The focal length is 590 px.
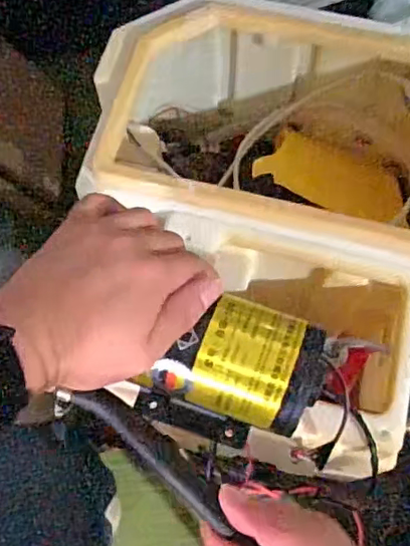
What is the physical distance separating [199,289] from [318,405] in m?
0.131

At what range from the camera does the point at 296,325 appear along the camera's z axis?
1.174 ft

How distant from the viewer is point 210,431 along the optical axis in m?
0.401

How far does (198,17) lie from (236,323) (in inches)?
13.06

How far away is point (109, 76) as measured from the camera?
21.01 inches

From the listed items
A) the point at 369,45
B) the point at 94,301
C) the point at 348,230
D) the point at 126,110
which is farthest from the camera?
the point at 369,45

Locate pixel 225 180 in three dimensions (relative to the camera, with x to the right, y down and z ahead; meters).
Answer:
(0.023, -0.105, 0.676)

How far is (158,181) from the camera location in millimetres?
478

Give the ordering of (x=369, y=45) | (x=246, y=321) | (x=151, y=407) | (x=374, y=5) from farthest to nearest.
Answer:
(x=374, y=5) > (x=369, y=45) > (x=151, y=407) > (x=246, y=321)

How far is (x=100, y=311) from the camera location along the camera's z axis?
0.319 meters

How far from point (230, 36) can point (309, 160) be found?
0.153 metres

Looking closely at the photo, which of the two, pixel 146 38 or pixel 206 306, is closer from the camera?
pixel 206 306

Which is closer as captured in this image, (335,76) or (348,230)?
(348,230)

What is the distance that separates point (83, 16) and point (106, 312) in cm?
106.9

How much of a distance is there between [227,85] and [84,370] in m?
0.463

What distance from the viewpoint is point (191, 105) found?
71.8 cm

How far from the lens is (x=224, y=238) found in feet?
1.537

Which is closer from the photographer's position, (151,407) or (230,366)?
(230,366)

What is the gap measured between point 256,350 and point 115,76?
311 millimetres

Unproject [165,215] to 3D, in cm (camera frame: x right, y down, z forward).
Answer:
(-3.2, -4.6, 47.6)

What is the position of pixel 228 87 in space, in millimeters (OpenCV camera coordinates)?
(27, -211, 688)

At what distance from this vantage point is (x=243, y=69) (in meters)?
0.658

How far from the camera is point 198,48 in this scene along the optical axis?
0.646 meters
